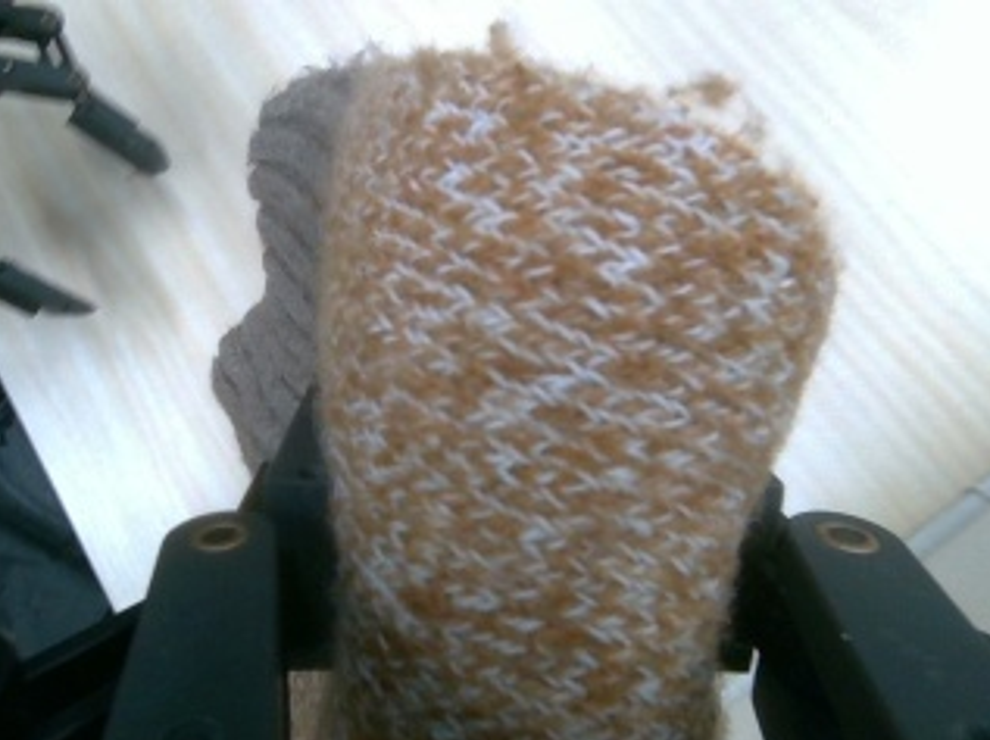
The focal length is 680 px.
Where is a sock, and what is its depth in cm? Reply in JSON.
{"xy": [563, 388], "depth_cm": 6.4}
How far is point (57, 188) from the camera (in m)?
0.331
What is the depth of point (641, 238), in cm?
6.3
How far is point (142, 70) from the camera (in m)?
0.338
